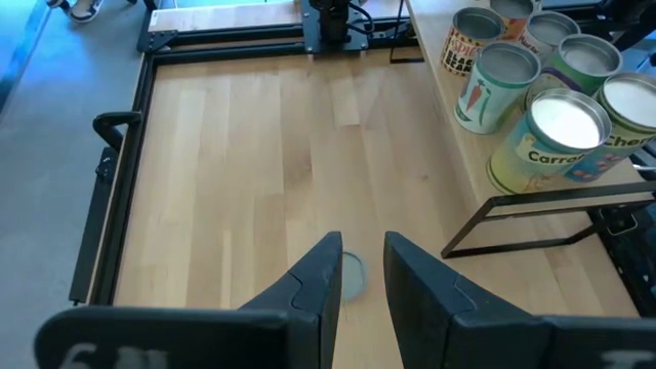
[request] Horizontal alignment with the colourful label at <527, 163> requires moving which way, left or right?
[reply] Right.
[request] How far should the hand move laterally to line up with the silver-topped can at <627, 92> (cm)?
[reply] Right by 26.8 cm.
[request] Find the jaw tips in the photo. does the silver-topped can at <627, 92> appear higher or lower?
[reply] Higher.
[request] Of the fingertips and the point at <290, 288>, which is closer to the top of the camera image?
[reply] The fingertips.
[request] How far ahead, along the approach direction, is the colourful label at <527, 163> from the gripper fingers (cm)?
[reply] 21.0 cm.
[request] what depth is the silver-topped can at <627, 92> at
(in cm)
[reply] 30.9 cm.
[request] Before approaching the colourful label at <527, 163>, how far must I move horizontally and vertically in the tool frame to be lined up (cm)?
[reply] Right by 17.8 cm; down by 3.1 cm.
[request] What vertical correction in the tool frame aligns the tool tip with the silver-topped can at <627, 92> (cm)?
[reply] Up by 3.4 cm.
